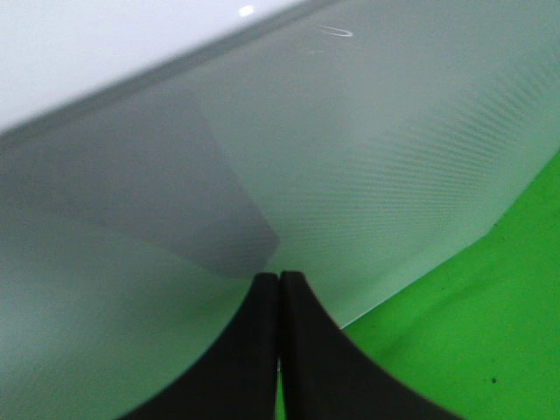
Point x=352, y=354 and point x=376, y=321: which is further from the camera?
point x=376, y=321
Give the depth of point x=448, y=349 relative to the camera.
27.9 cm
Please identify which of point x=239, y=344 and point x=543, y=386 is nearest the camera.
point x=239, y=344
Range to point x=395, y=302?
29.5 cm
